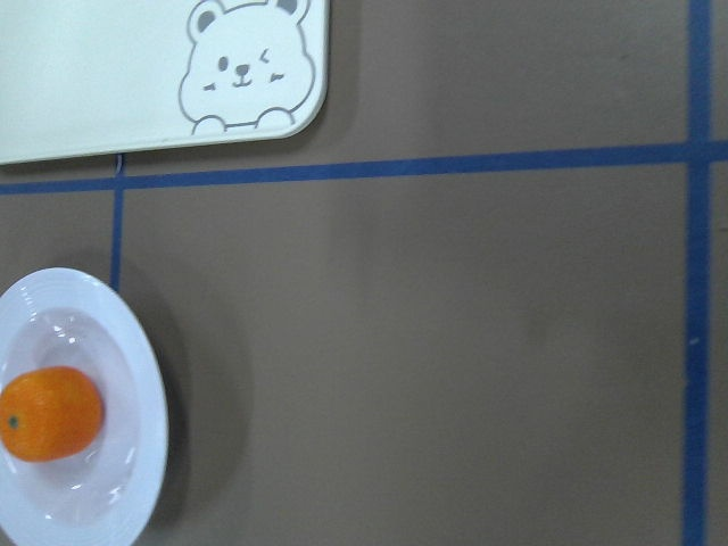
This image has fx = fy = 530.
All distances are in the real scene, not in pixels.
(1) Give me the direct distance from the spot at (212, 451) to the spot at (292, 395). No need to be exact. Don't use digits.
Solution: Eight centimetres
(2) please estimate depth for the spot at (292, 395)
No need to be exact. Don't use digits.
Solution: Thirty-four centimetres
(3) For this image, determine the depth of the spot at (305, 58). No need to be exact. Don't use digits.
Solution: Thirty-five centimetres
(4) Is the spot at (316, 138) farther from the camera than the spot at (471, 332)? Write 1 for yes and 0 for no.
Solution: 1
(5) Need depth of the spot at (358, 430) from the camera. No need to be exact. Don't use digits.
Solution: Thirty-two centimetres
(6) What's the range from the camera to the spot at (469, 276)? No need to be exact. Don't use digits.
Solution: Thirty centimetres
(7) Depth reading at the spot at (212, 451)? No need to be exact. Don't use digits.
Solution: Thirty-seven centimetres
